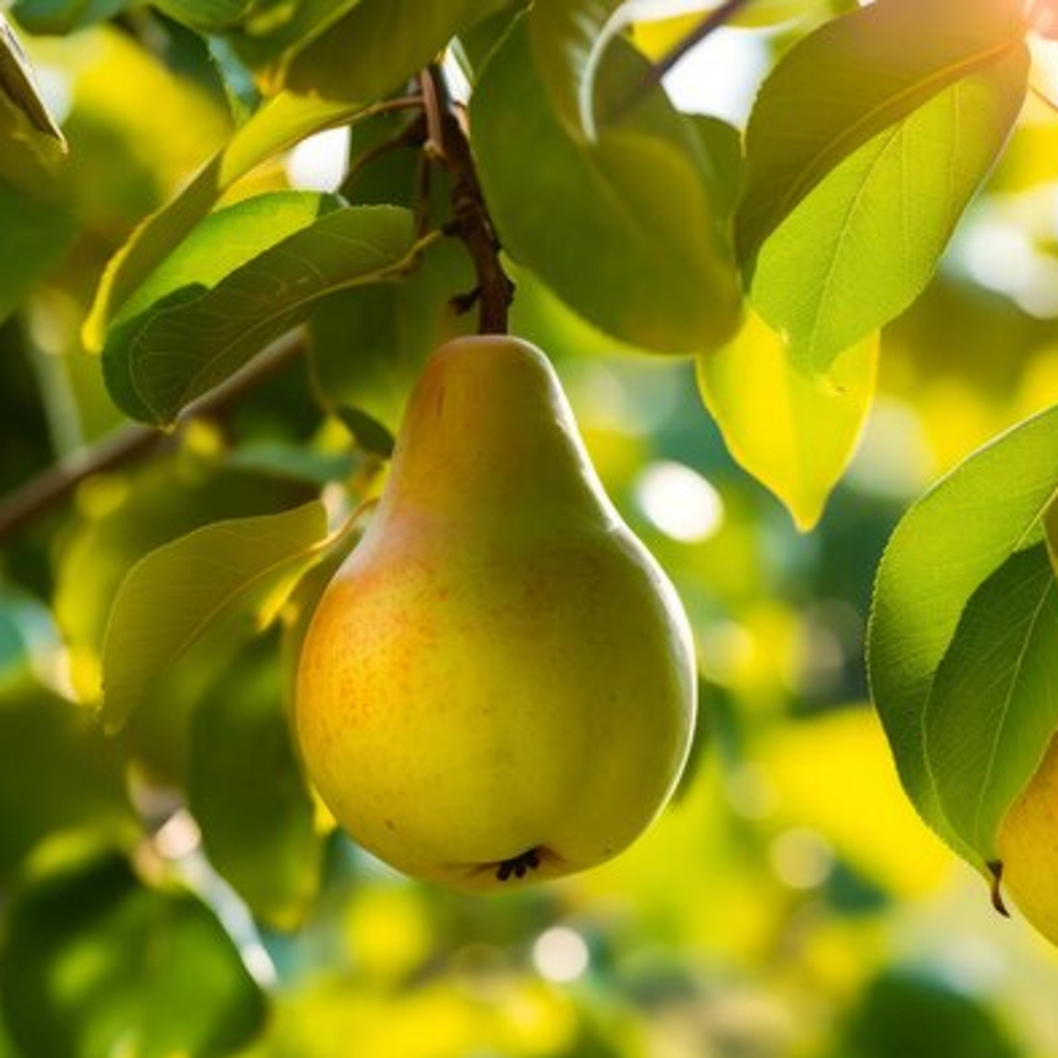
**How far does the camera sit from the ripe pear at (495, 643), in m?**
Depth: 0.559 meters.

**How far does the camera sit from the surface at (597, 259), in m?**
Depth: 0.528 meters.

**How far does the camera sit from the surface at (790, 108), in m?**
Depth: 0.548 meters.

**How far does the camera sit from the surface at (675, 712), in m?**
Depth: 0.575 meters.

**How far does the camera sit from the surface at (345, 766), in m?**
Depth: 0.568 meters.

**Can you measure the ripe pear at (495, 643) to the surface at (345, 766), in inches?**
My estimate is 1.5 inches.

